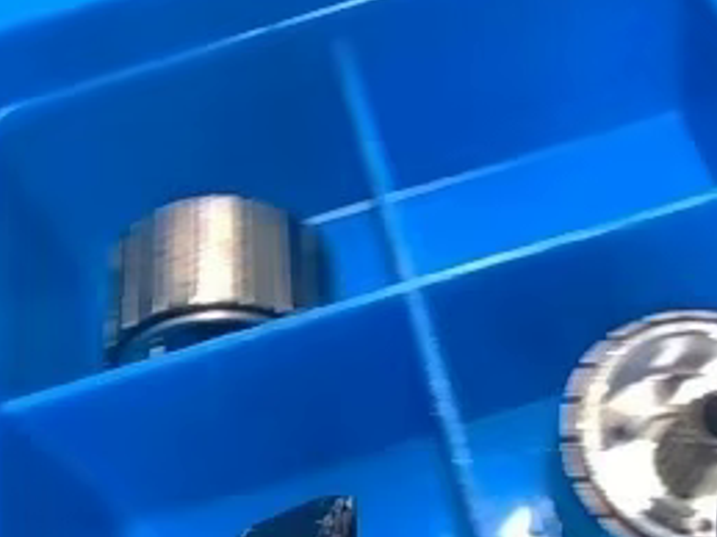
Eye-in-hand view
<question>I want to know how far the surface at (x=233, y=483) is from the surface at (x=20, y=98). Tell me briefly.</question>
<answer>Somewhere around 6.4 cm.</answer>
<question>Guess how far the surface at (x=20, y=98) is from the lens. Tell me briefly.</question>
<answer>Estimated at 16.5 cm.</answer>
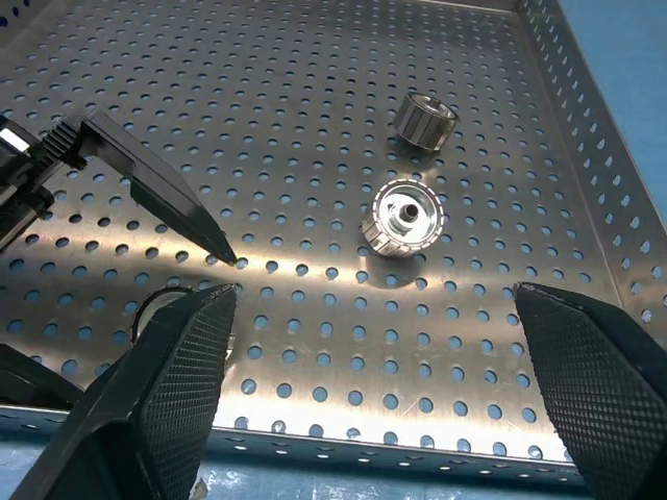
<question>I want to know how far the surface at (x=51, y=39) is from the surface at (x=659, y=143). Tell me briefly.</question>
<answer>Somewhere around 47.1 cm.</answer>
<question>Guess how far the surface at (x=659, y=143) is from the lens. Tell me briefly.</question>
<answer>Estimated at 31.0 cm.</answer>
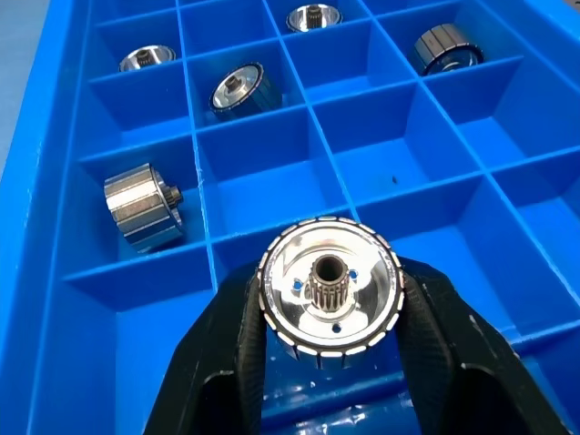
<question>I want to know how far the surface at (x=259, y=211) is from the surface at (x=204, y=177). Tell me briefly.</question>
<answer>Somewhere around 3.2 cm.</answer>
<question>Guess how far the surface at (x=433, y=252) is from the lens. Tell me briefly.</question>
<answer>Estimated at 14.6 cm.</answer>
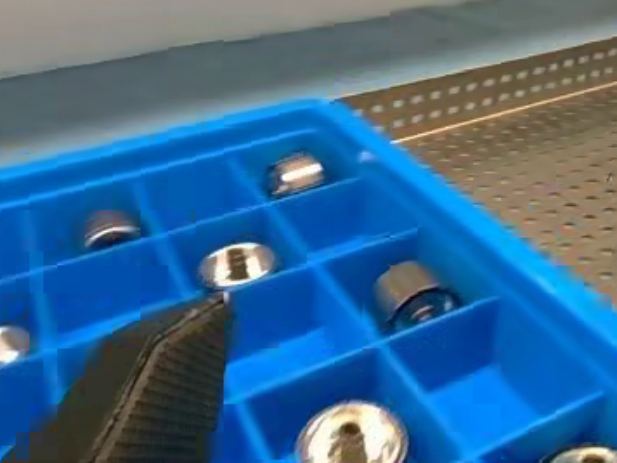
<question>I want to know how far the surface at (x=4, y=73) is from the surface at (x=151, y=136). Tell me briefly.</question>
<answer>Somewhere around 29.2 cm.</answer>
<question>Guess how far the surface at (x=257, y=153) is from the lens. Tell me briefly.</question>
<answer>Estimated at 36.4 cm.</answer>
